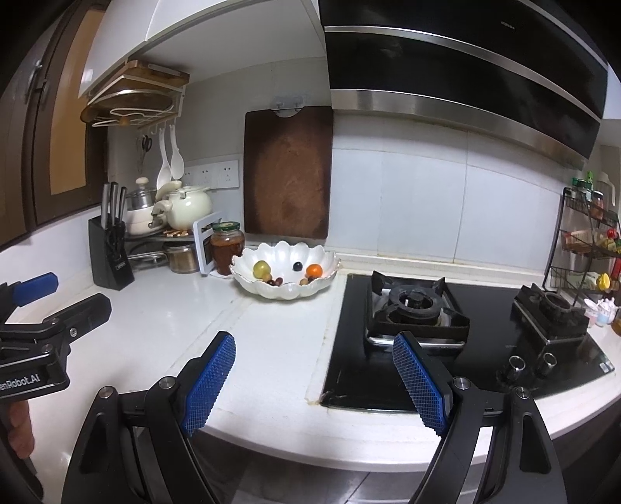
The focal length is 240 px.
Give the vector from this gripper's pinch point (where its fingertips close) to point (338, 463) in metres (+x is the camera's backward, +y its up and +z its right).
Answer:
(-0.090, -0.206, 0.029)

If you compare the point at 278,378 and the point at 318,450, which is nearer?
the point at 318,450

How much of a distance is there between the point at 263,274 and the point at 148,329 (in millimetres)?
331

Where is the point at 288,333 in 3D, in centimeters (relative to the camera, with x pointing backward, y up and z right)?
(-45.1, -13.0, -4.9)

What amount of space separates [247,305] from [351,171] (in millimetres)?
457

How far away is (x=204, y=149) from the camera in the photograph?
69.1 centimetres

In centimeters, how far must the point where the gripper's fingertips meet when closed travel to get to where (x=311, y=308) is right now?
40.9

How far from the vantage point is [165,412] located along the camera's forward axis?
5.7 cm

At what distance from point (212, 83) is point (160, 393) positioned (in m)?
0.91

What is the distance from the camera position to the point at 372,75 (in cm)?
41.4

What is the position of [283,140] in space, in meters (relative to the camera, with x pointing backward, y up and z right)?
(-0.613, 0.361, -0.086)

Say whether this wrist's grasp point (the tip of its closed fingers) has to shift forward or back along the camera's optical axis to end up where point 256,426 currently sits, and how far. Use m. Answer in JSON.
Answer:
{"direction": "forward", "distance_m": 0.130}

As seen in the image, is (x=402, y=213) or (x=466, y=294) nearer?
(x=466, y=294)

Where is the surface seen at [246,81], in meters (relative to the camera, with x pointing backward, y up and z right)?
(-0.575, 0.591, -0.216)

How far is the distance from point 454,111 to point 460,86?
7.4 cm

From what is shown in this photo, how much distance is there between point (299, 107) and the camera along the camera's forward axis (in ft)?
1.92

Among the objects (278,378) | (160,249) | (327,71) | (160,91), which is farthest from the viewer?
(160,249)

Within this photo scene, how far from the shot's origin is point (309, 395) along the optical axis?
1.035 feet

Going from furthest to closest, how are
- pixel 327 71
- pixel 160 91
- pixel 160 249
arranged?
pixel 160 249 → pixel 327 71 → pixel 160 91

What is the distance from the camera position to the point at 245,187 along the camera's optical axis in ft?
2.27

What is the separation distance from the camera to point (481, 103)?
0.38 m

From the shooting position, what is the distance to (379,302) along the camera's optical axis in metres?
0.54

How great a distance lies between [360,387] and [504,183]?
2.350 ft

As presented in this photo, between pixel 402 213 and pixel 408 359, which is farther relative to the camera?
pixel 402 213

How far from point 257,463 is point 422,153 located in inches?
30.72

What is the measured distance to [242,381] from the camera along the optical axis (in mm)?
332

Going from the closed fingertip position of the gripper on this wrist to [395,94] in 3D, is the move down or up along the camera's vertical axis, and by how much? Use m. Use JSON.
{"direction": "up", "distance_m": 0.441}
